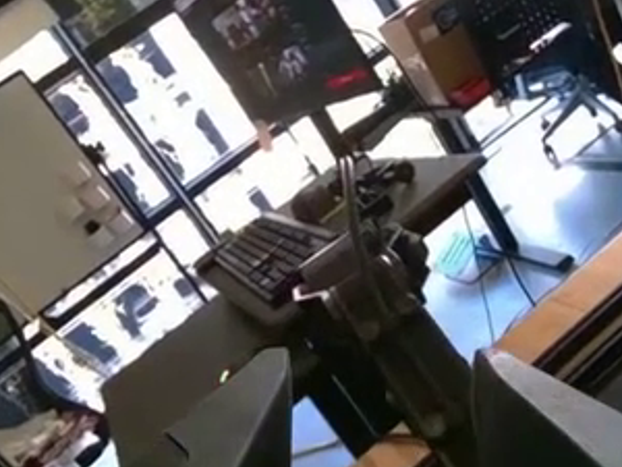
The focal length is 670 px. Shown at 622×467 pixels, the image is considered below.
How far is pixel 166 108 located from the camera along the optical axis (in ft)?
11.988

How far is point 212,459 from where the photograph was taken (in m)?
0.066

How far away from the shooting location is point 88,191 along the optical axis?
128.52 inches

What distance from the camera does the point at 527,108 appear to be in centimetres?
386.6

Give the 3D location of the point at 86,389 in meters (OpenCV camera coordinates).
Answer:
(-1.090, 0.759, 3.275)

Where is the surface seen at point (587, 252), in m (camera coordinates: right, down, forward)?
(1.115, 0.076, 2.665)

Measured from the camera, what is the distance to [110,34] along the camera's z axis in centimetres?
355.3

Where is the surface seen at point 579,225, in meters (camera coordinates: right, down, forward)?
(1.170, -0.034, 2.889)

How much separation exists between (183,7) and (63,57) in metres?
2.383

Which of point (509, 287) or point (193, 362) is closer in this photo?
point (193, 362)

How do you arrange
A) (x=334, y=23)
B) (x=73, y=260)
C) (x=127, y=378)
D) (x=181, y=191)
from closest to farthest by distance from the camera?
(x=334, y=23)
(x=127, y=378)
(x=73, y=260)
(x=181, y=191)

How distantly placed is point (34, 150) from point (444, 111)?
6.238ft

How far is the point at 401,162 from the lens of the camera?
51.37 inches

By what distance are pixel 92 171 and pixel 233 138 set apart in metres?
0.822

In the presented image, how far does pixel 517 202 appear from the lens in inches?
136.42

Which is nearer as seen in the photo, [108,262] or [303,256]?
[303,256]

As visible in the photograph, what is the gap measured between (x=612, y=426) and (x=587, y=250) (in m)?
2.823

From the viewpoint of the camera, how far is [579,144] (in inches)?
141.08

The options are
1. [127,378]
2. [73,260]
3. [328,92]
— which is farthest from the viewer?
[73,260]

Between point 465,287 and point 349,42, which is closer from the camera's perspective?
point 349,42

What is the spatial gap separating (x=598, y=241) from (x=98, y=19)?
8.881 ft

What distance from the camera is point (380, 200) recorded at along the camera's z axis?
120.2 cm

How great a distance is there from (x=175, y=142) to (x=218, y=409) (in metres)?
3.691
